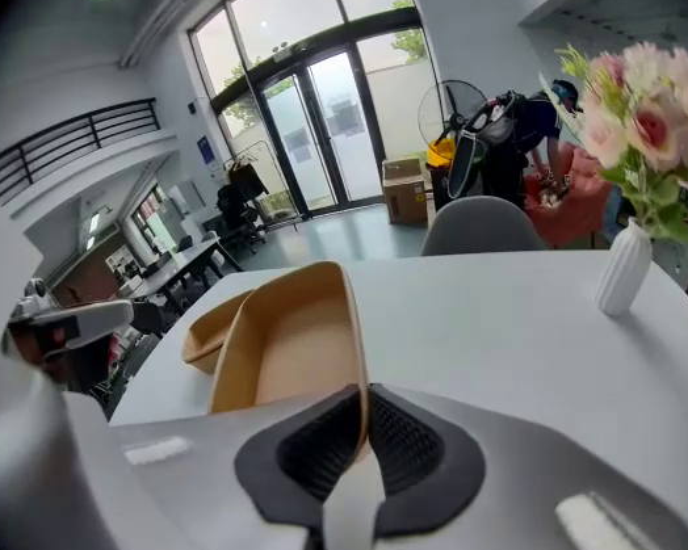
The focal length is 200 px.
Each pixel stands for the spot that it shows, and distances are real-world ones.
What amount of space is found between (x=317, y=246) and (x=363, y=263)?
2.222m

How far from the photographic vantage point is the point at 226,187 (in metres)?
3.036

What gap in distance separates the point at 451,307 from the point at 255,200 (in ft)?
14.086

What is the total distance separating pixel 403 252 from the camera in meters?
1.882

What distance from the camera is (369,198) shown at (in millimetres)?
3177

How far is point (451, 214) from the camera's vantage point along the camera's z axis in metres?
0.485

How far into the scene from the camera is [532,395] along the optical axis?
0.129m

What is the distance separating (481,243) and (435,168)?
221.1 cm

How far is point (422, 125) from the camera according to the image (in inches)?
89.47

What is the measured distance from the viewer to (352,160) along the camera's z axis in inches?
113.49

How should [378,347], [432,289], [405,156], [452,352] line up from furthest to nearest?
1. [405,156]
2. [432,289]
3. [378,347]
4. [452,352]

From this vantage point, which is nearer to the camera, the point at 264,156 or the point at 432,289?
the point at 432,289

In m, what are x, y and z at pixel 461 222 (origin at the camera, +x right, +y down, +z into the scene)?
(0.318, -0.148, 0.481)

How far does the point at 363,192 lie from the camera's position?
10.372ft

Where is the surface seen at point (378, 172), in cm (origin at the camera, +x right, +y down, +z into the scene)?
(51.5, -159.9, 287.7)

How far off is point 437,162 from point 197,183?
435.9 centimetres

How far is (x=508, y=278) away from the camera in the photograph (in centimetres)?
25.8

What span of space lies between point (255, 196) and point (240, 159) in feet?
2.235

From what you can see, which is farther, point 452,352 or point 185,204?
point 185,204

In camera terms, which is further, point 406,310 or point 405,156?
point 405,156

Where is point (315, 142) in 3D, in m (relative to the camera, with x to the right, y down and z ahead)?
(-0.471, -2.077, 2.820)

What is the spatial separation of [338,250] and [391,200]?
88.2 cm

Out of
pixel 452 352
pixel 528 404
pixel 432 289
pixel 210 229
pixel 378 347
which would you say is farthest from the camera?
pixel 210 229
